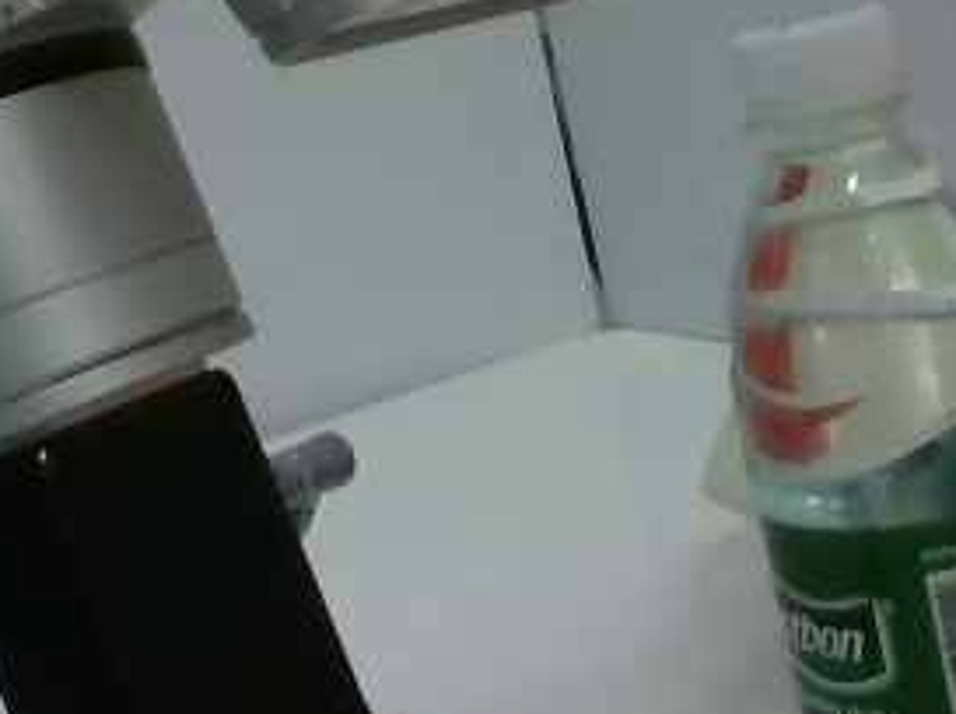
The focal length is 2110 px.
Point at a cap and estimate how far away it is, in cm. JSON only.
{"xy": [824, 64], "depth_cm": 41.0}
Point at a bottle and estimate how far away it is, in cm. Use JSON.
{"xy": [887, 397], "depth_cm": 40.8}
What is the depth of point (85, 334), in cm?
30.1
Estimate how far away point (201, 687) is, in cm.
30.2
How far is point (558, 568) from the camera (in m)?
0.684
